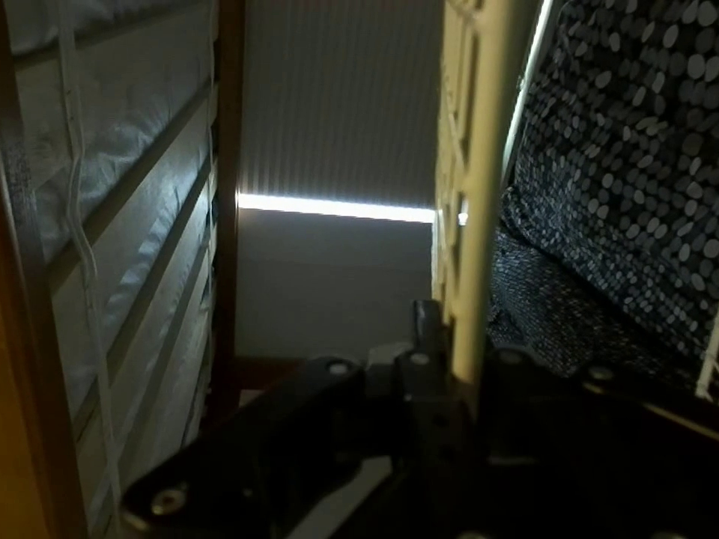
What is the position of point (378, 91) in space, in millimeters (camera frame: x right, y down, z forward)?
(41, -396, 1229)

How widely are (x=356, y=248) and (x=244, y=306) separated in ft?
1.097

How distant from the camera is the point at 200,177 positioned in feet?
3.311

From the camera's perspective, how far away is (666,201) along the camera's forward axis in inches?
30.18

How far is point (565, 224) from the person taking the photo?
1.022 meters

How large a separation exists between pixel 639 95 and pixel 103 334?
2.661ft

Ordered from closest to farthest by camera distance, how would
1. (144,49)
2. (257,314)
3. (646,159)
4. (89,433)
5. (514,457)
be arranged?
(514,457) → (89,433) → (144,49) → (646,159) → (257,314)

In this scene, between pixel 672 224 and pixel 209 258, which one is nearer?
pixel 672 224

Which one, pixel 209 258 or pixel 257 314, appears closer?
pixel 209 258

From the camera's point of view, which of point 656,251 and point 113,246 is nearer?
point 113,246

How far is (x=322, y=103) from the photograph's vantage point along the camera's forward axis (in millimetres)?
1222

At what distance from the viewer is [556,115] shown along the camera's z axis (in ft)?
3.579

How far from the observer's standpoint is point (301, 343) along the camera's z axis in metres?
1.536

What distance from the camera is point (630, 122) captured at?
2.829ft

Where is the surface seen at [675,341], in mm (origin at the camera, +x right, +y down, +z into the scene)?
(410, 94, 735)

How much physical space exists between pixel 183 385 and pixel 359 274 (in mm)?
605

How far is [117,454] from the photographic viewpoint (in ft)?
1.902

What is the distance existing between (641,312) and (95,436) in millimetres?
721

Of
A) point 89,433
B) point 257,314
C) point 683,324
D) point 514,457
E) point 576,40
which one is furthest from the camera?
point 257,314

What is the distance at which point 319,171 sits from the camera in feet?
4.259

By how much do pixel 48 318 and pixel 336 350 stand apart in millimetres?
1319

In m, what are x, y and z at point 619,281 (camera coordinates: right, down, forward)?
(0.395, 0.019, 0.859)

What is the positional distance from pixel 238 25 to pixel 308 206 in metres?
0.435
